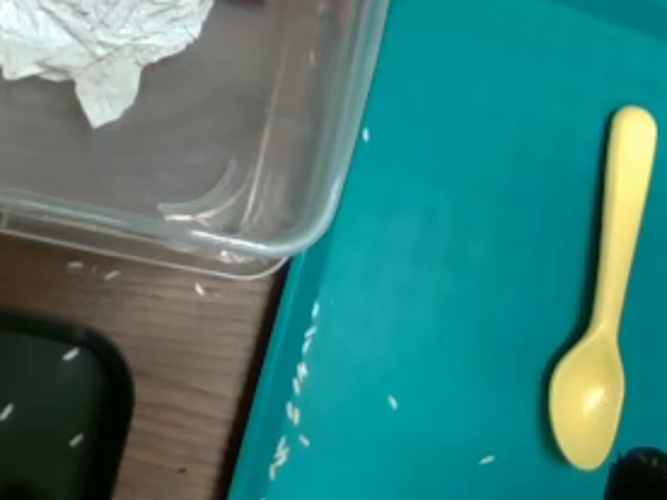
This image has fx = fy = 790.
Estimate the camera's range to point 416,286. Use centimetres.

around 34.5 cm

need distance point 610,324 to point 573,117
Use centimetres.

around 9.5 cm

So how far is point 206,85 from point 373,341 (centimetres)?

around 12.8 cm

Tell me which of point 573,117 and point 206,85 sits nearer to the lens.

point 206,85

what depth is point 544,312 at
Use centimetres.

around 36.0 cm

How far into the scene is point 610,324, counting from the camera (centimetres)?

around 35.4 cm

